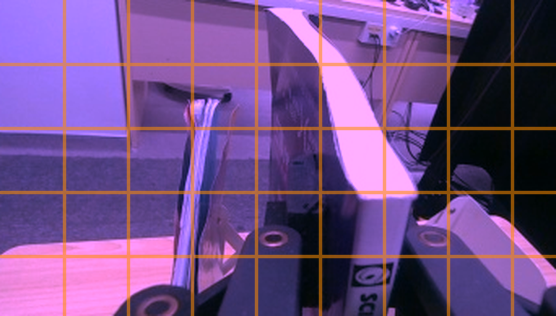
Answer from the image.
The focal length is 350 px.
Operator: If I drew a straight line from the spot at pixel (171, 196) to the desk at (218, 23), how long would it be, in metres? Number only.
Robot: 0.7
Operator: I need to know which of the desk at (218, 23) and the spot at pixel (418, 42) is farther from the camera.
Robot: spot at pixel (418, 42)
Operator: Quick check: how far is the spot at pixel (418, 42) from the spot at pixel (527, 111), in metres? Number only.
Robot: 0.5
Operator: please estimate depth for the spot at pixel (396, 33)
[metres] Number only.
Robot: 1.5
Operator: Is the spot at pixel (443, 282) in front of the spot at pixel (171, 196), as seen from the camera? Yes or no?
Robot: Yes
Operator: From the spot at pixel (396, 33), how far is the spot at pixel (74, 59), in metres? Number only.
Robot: 1.3
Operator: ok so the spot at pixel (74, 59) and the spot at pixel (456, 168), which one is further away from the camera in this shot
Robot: spot at pixel (456, 168)
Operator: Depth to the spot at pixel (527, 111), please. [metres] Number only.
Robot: 1.4
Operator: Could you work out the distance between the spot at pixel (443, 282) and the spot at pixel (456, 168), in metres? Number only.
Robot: 1.8
